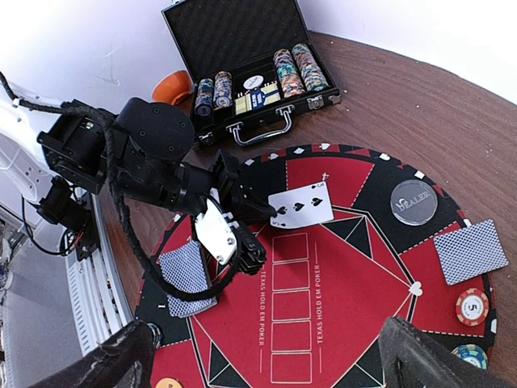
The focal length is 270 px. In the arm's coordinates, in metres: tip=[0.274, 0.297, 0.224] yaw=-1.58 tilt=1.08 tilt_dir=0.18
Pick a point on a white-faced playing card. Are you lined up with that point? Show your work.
White-faced playing card: pixel (304, 206)
Going straight down, the gripper lands at: (332, 354)
Offset right in the picture ~ -0.015 m
Offset up in the picture ~ 0.191 m
Picture right, in the arm's axes = (cos(yaw), sin(yaw)) = (cos(-1.58), sin(-1.58)) = (-0.009, -1.000)
Picture up, in the arm's axes = (-sin(yaw), cos(yaw)) = (1.000, -0.009)
Move = offset right * picture right + offset up * picture up = -0.015 * (-0.009, -1.000) + 0.191 * (1.000, -0.009) = (0.191, 0.013) m
Goal = tip + move = (0.274, 0.297) + (0.191, 0.013) = (0.465, 0.310) m
Distance to move = sqrt(0.191**2 + 0.013**2) = 0.191 m
Lined up (within 0.02 m)? 0.191 >= 0.02, so no
